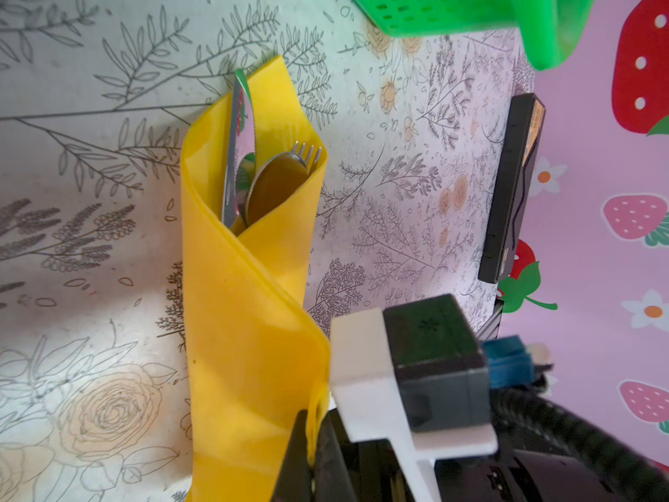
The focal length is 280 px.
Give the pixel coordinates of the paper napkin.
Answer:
[244, 325]

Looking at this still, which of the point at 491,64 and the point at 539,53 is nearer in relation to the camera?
the point at 539,53

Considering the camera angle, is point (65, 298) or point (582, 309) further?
point (582, 309)

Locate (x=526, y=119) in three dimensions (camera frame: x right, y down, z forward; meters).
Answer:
(0.255, -0.163, 0.404)

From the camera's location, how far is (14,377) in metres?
0.087

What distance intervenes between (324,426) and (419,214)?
231 millimetres

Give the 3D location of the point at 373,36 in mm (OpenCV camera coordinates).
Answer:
(24, -130, 190)

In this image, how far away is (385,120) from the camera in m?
0.215

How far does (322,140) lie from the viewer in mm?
173

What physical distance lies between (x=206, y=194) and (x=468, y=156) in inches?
12.38

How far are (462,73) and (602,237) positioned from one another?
405mm

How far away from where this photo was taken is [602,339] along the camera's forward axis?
521mm

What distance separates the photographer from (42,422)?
9.5cm

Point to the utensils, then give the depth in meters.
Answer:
(266, 182), 0.142 meters

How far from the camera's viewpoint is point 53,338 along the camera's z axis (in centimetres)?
9.4

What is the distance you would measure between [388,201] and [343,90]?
8.9 cm

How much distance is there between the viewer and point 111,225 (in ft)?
0.334

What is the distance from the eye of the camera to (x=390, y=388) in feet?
0.267
